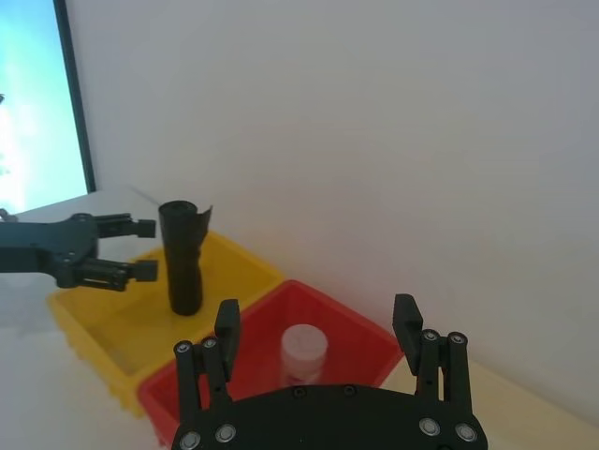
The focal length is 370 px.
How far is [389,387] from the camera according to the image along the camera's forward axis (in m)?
0.381

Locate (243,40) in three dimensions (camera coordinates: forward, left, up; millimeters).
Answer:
(507, 77, 253)

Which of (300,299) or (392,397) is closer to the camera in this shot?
(392,397)

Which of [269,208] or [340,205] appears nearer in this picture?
[340,205]

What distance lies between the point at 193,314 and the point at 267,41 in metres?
0.384

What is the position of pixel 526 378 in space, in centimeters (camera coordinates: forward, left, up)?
(41.7, -25.8, -17.5)

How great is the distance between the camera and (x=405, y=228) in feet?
1.468

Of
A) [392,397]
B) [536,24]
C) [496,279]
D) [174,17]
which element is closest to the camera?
[392,397]

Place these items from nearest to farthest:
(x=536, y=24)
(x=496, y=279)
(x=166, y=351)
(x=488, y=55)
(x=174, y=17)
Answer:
(x=536, y=24) → (x=488, y=55) → (x=496, y=279) → (x=166, y=351) → (x=174, y=17)

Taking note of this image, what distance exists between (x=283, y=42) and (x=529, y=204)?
1.128 feet

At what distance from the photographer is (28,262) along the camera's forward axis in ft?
0.984

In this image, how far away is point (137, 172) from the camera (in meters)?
0.793

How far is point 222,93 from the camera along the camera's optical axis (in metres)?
0.561

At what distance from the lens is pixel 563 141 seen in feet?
1.073

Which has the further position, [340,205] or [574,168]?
[340,205]

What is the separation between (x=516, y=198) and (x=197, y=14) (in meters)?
0.499

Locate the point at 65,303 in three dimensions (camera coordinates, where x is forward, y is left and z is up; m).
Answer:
(0.438, 0.281, -0.094)

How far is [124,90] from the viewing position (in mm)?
725

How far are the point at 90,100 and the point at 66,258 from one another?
2.190 ft

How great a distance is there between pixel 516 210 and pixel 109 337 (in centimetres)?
49.9

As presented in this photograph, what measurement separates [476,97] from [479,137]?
3.9 cm

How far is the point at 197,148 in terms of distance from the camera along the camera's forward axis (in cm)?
63.9

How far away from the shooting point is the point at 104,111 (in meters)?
0.797
